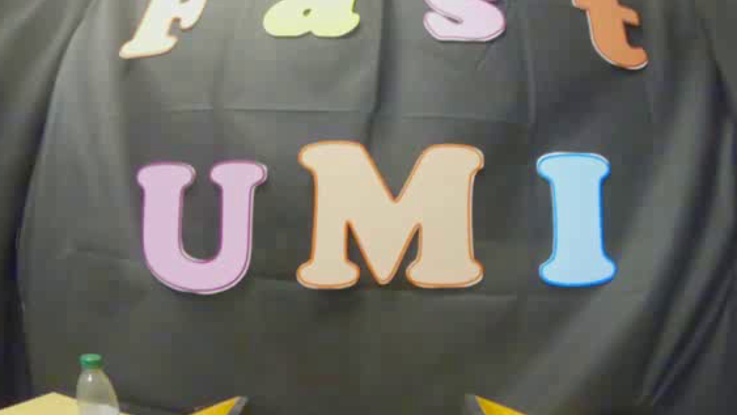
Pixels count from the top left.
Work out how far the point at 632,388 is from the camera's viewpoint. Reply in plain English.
Somewhere near 707mm.

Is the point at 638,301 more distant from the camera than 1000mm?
no

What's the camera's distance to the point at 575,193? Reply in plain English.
Depth: 785mm.

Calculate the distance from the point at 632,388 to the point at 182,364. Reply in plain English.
Roughly 962mm.

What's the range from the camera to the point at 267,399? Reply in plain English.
Depth: 768mm.

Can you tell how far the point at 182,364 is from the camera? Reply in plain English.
It's about 788mm away.

